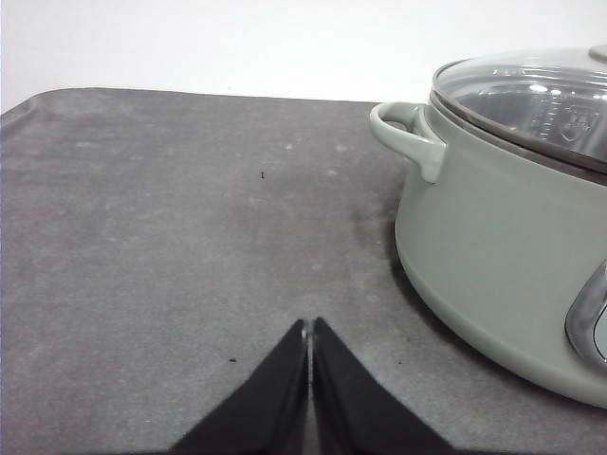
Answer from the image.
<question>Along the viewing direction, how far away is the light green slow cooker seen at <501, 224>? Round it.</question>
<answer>It's about 21 cm away.</answer>
